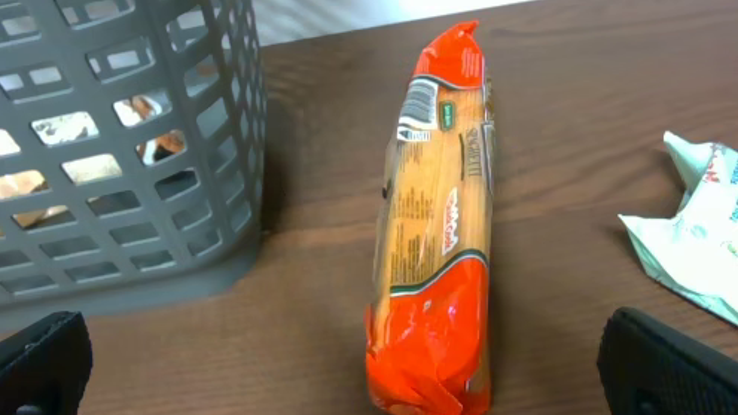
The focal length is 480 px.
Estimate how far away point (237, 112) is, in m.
0.25
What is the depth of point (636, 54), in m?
0.45
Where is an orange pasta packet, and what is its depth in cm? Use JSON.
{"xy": [426, 319], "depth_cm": 19.7}
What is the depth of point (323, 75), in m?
0.51
